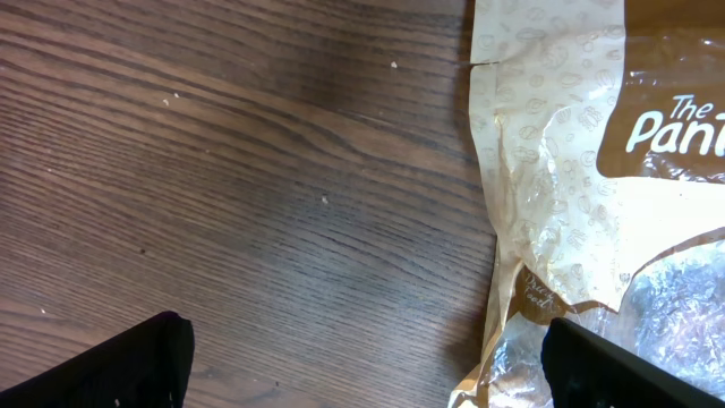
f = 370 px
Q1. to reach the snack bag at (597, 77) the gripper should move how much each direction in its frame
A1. 7.1 cm right / 5.8 cm up / 4.5 cm forward

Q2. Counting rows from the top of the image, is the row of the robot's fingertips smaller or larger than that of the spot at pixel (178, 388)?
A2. smaller

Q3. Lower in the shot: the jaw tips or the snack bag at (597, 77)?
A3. the jaw tips

